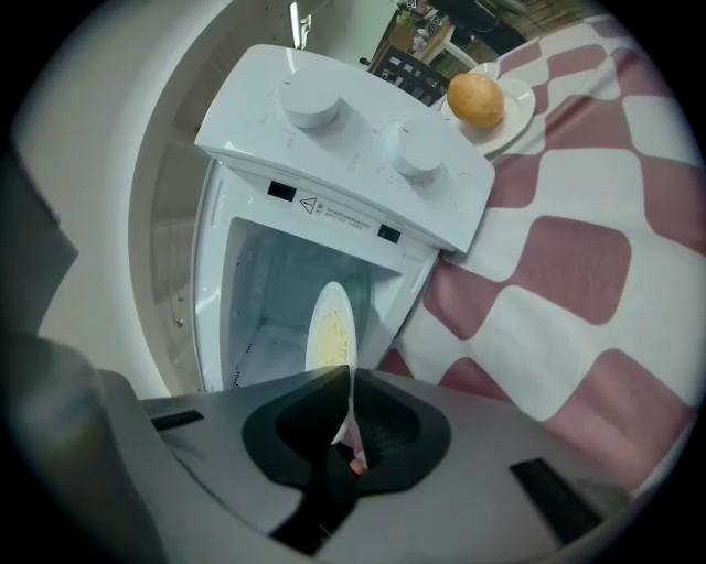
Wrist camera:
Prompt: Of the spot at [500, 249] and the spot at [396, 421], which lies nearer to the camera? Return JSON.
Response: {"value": "spot at [396, 421]"}

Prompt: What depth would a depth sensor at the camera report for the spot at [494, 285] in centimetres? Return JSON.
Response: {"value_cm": 11.6}

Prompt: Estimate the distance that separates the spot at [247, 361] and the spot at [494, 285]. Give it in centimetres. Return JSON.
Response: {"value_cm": 40.7}

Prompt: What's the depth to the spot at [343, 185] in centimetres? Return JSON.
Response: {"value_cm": 10.4}

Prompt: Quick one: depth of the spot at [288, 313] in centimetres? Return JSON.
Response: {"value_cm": 43.7}

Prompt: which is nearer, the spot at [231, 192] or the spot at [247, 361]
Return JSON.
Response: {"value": "spot at [231, 192]"}

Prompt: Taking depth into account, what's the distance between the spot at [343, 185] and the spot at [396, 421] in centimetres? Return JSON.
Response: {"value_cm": 14.0}

